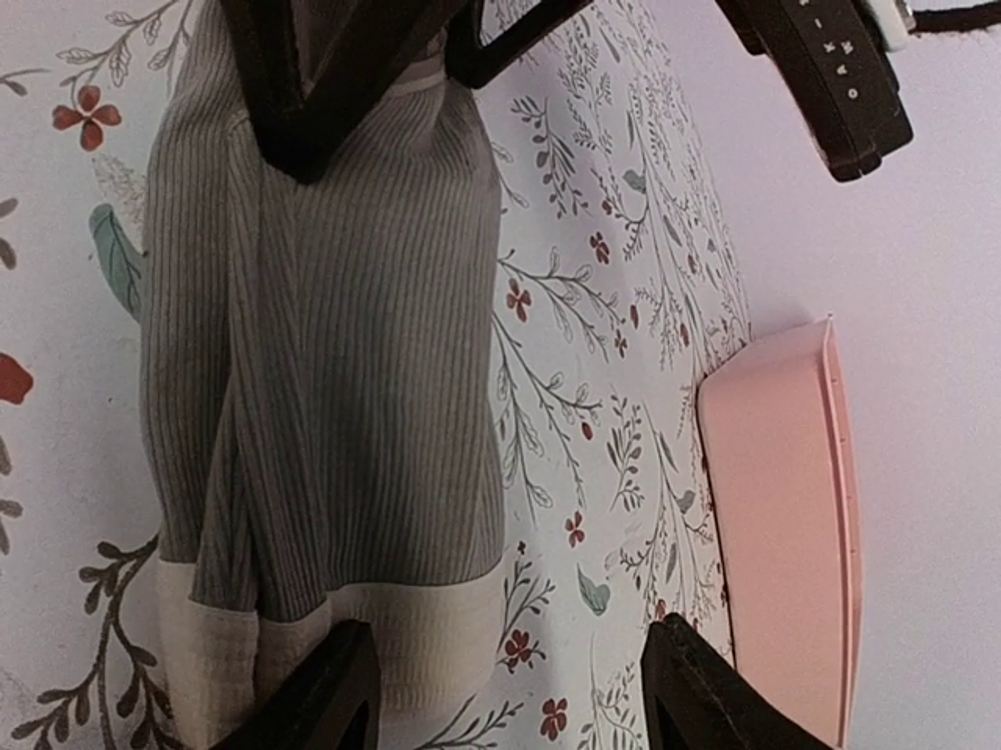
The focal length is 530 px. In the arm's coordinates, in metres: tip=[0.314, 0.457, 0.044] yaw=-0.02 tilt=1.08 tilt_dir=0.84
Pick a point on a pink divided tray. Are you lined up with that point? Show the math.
Pink divided tray: at (773, 410)
Going straight down, the gripper lands at: (458, 634)
Error right in the picture ≈ 0.216 m
Error up in the picture ≈ 0.078 m
Picture right, in the arm's axes = (cos(yaw), sin(yaw)) = (cos(-0.02), sin(-0.02)) = (1.000, -0.020)
Picture up, in the arm's axes = (-sin(yaw), cos(yaw)) = (0.020, 1.000)
Move = error right × picture right + error up × picture up = 0.216 × (1.000, -0.020) + 0.078 × (0.020, 1.000) = (0.218, 0.074) m
New position = tip + move = (0.314, 0.457) + (0.218, 0.074) = (0.532, 0.531) m
Distance to move = √(0.218² + 0.074²) = 0.230 m
Lined up (within 0.02 m)? 0.230 ≥ 0.02, so no
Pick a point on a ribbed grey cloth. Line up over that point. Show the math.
Ribbed grey cloth: at (318, 425)
Going straight down, the gripper lands at: (458, 634)
Error right in the picture ≈ -0.031 m
Error up in the picture ≈ 0.042 m
Picture right, in the arm's axes = (cos(yaw), sin(yaw)) = (cos(-0.02), sin(-0.02)) = (1.000, -0.020)
Picture up, in the arm's axes = (-sin(yaw), cos(yaw)) = (0.020, 1.000)
Move = error right × picture right + error up × picture up = -0.031 × (1.000, -0.020) + 0.042 × (0.020, 1.000) = (-0.030, 0.043) m
New position = tip + move = (0.314, 0.457) + (-0.030, 0.043) = (0.284, 0.500) m
Distance to move = √((-0.030)² + 0.043²) = 0.052 m
Lined up before moving (within 0.02 m)? 0.052 ≥ 0.02, so no
